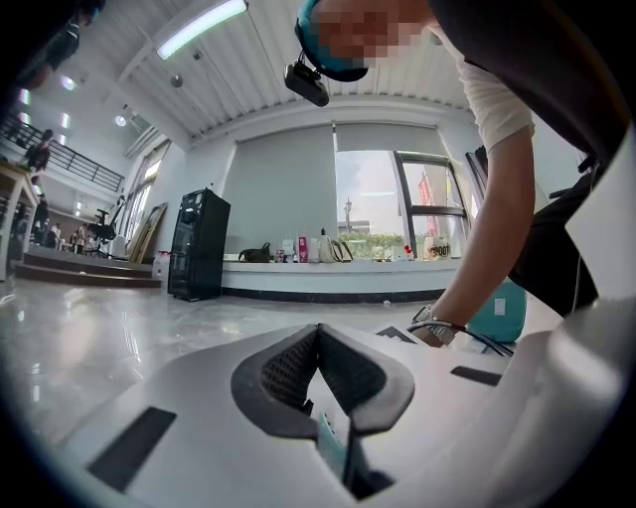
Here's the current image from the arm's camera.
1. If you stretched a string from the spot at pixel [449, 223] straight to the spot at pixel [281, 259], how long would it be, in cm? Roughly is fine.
approx 224 centimetres
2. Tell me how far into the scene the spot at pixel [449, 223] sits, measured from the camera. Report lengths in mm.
Around 1656 millimetres.
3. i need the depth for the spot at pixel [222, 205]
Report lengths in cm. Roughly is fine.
It's roughly 142 centimetres from the lens.
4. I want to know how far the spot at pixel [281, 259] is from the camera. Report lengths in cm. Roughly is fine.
It's about 161 centimetres away.
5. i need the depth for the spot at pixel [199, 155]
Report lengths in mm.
The spot at pixel [199, 155] sits about 1964 millimetres away.
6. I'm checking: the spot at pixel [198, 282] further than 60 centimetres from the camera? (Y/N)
Y.
